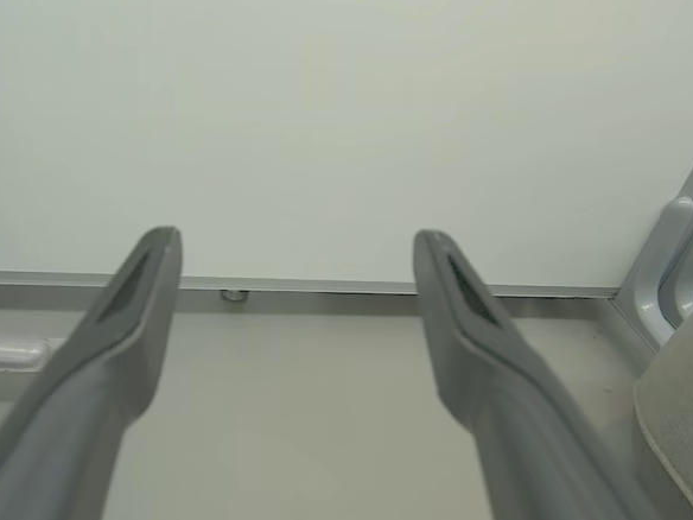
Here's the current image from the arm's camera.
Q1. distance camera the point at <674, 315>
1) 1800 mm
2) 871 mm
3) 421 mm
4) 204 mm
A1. 2)

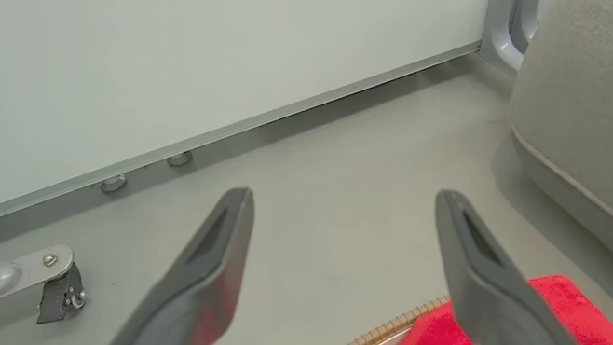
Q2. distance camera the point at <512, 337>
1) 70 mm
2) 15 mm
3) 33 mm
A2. 1)

